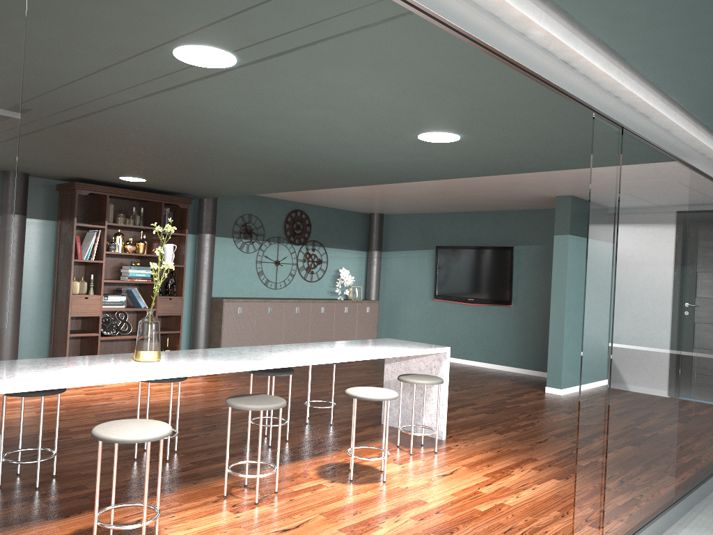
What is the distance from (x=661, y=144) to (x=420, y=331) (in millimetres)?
6867

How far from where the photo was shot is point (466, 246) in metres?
8.92

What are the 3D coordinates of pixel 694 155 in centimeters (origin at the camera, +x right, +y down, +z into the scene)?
(179, -59, 328)

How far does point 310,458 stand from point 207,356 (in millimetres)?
1049

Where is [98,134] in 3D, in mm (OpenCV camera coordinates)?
(-1690, -873, 4044)

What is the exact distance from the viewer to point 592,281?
7.92 ft

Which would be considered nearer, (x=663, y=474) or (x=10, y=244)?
(x=10, y=244)

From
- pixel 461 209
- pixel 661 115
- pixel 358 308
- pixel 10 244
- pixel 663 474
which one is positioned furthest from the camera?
pixel 358 308

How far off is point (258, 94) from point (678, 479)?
2.96 meters

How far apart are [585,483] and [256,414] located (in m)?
3.23

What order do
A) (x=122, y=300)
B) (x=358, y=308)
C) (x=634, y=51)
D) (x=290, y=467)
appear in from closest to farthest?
(x=634, y=51) → (x=290, y=467) → (x=122, y=300) → (x=358, y=308)

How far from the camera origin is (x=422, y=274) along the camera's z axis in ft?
31.4

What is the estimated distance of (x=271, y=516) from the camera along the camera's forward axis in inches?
119

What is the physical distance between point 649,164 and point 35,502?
3350mm

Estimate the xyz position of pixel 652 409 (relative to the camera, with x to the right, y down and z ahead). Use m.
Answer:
(1.42, 0.68, 2.96)

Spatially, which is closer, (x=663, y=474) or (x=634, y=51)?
(x=634, y=51)

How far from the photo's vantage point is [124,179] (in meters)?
6.09

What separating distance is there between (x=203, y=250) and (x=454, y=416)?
381cm

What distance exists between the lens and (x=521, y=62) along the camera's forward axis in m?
1.89

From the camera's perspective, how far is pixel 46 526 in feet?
9.10

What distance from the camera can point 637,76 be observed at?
95.4 inches

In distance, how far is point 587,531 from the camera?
2.46 meters

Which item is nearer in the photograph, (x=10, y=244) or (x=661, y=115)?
(x=10, y=244)
